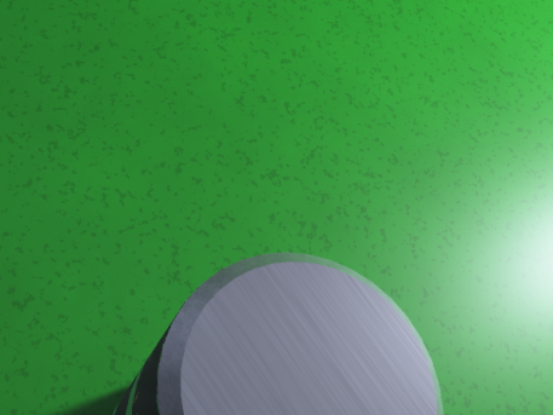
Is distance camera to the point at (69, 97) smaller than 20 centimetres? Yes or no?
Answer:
No.
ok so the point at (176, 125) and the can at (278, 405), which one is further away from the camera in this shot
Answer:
The point at (176, 125).
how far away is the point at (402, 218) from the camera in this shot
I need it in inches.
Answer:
~12.9 inches.
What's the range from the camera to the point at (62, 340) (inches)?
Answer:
~9.8 inches.
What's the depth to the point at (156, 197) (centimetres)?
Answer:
~28.9 centimetres.
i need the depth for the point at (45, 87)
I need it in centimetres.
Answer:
~29.6 centimetres.
